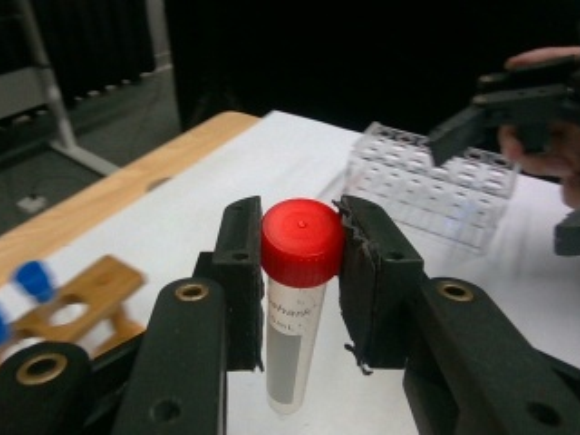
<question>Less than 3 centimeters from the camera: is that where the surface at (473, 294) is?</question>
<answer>No</answer>
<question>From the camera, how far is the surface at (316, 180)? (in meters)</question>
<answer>0.498 meters</answer>
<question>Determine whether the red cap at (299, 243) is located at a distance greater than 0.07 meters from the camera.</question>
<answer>Yes</answer>
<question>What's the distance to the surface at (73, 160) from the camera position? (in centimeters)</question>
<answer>165.5 centimeters</answer>
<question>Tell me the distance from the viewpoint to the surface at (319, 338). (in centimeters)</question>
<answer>31.5 centimeters</answer>
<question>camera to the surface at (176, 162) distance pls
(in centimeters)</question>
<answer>55.4 centimeters</answer>
